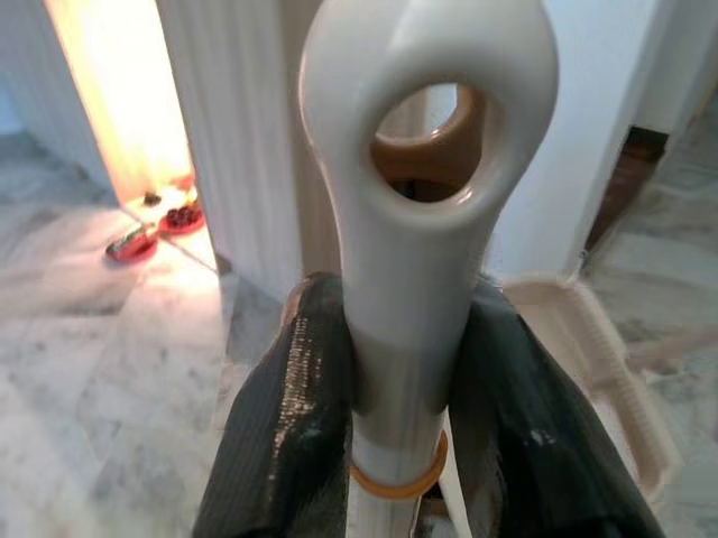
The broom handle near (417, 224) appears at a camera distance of 5.9 cm.
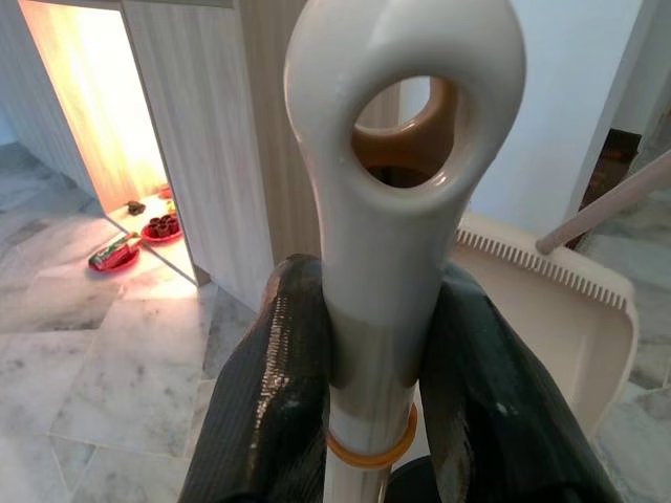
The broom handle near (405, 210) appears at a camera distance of 5.9 cm.
